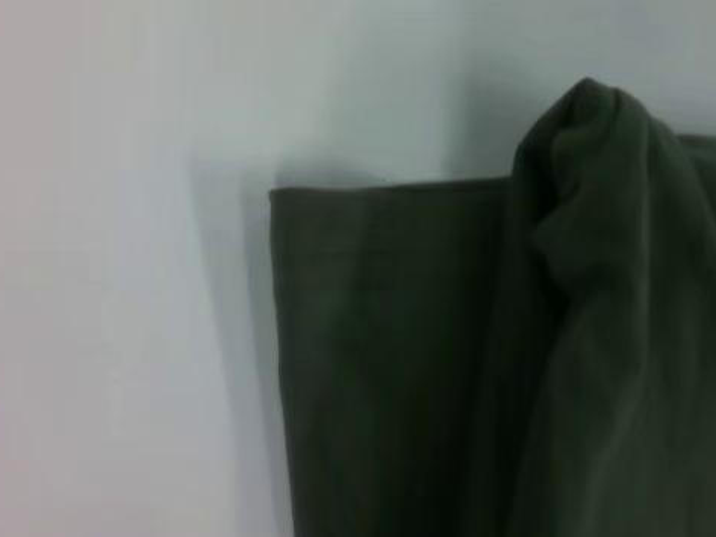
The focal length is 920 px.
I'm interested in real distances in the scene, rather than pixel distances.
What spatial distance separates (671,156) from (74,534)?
0.142 metres

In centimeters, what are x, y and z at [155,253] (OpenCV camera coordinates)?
(-3.9, -0.3, 17.9)

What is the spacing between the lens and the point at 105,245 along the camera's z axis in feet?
0.575

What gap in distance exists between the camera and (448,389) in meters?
0.194

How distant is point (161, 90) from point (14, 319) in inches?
2.04

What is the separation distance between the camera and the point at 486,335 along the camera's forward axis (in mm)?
198

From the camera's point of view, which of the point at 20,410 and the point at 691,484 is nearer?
the point at 20,410

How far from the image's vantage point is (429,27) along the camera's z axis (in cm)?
21.0

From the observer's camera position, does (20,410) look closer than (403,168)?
Yes

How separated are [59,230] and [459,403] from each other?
8.7cm

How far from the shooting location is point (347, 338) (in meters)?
0.189

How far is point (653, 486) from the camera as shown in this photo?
0.693ft

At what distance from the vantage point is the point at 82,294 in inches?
6.80

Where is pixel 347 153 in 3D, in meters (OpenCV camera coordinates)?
(-0.002, -0.025, 0.199)

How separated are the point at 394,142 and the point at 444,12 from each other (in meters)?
0.035

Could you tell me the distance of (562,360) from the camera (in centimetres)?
18.3

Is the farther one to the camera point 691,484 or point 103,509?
point 691,484

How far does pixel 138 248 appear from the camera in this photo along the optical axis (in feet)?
0.583

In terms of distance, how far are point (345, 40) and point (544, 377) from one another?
0.275ft

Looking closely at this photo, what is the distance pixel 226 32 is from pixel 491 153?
0.067m

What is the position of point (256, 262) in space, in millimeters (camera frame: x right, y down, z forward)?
(-21, -1, 188)
